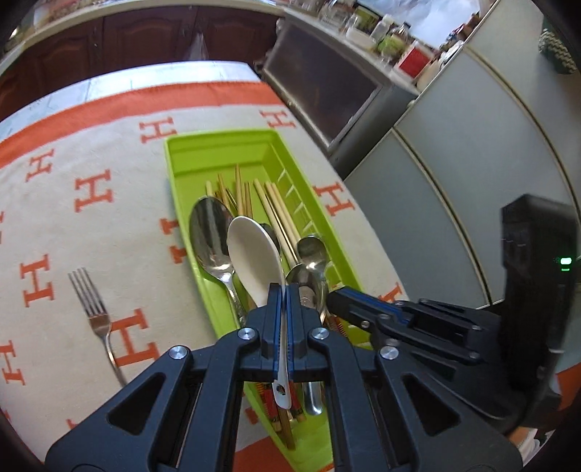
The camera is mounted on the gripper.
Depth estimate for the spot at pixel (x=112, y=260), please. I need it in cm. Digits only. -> 14.7
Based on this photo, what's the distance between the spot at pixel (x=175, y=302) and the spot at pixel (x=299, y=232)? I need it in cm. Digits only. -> 13.3
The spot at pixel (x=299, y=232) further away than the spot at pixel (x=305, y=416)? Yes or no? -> Yes.
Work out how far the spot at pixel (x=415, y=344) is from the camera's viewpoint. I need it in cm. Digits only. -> 8.6
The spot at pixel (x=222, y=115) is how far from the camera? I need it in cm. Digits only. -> 27.1
